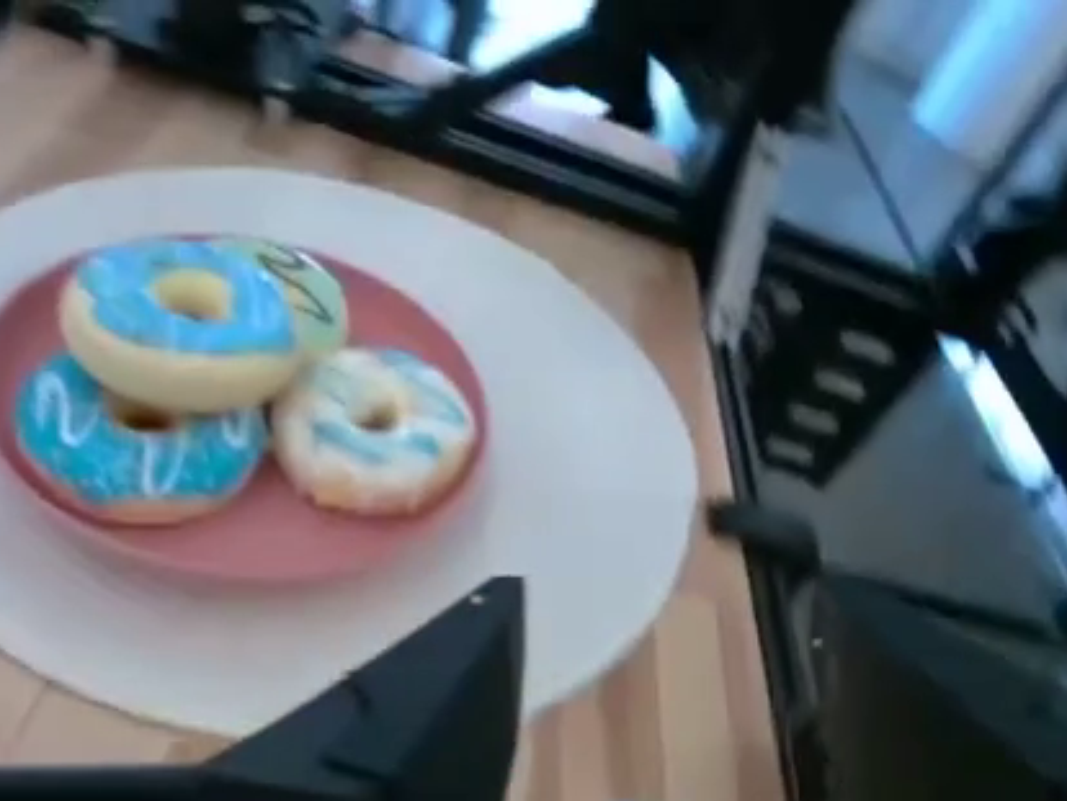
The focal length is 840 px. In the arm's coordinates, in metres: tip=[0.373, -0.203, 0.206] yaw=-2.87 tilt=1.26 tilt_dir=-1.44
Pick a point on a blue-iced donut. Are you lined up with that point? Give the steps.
Blue-iced donut: at (143, 464)
Going straight down, the gripper lands: below the picture
Error right in the picture ≈ -0.120 m
Error up in the picture ≈ 0.157 m
Picture right, in the arm's axes = (cos(yaw), sin(yaw)) = (cos(-2.87), sin(-2.87)) = (-0.963, -0.268)
Picture up, in the arm's axes = (-sin(yaw), cos(yaw)) = (0.268, -0.963)
Move = error right × picture right + error up × picture up = -0.120 × (-0.963, -0.268) + 0.157 × (0.268, -0.963) = (0.158, -0.119) m
New position = tip + move = (0.373, -0.203) + (0.158, -0.119) = (0.531, -0.322) m
Length of the move = √(0.158² + (-0.119)²) = 0.198 m
Lined up (within 0.02 m)? 0.198 ≥ 0.02, so no
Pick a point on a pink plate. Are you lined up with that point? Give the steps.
Pink plate: at (264, 542)
Going straight down, the gripper lands: below the picture
Error right in the picture ≈ -0.075 m
Error up in the picture ≈ 0.158 m
Picture right, in the arm's axes = (cos(yaw), sin(yaw)) = (cos(-2.87), sin(-2.87)) = (-0.963, -0.268)
Picture up, in the arm's axes = (-sin(yaw), cos(yaw)) = (0.268, -0.963)
Move = error right × picture right + error up × picture up = -0.075 × (-0.963, -0.268) + 0.158 × (0.268, -0.963) = (0.115, -0.132) m
New position = tip + move = (0.373, -0.203) + (0.115, -0.132) = (0.488, -0.335) m
Length of the move = √(0.115² + (-0.132)²) = 0.175 m
Lined up (within 0.02 m)? 0.175 ≥ 0.02, so no
